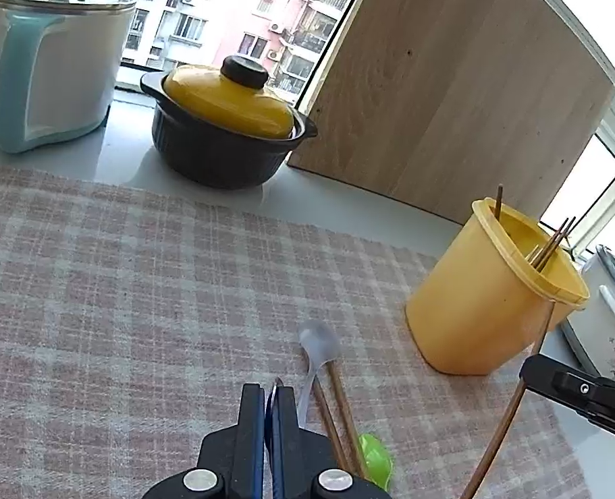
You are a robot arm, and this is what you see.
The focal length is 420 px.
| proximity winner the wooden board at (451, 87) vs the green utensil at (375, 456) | The green utensil. |
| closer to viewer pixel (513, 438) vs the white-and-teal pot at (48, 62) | The white-and-teal pot at (48, 62). |
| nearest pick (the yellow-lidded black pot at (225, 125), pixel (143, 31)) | The yellow-lidded black pot at (225, 125). |
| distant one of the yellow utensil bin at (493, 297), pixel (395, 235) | Pixel (395, 235). |
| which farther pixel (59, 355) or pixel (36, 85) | Pixel (36, 85). |
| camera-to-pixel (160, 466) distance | 19.8 centimetres. |
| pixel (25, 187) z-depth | 29.6 centimetres. |
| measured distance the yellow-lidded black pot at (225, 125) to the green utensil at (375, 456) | 31.0 centimetres. |
